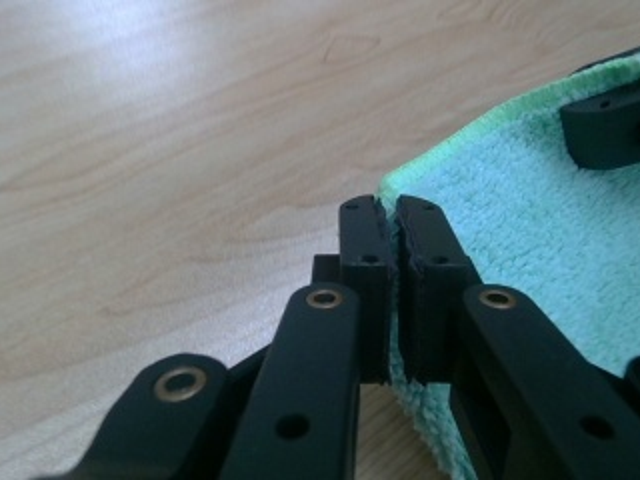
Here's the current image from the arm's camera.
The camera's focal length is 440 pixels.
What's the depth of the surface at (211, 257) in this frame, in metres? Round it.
0.14 metres
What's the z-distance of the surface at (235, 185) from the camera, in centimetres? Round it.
15 centimetres
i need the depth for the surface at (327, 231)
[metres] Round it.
0.15 metres
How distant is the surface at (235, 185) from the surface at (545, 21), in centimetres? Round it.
19 centimetres
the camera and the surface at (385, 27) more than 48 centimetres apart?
No
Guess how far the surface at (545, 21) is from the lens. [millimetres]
215 millimetres
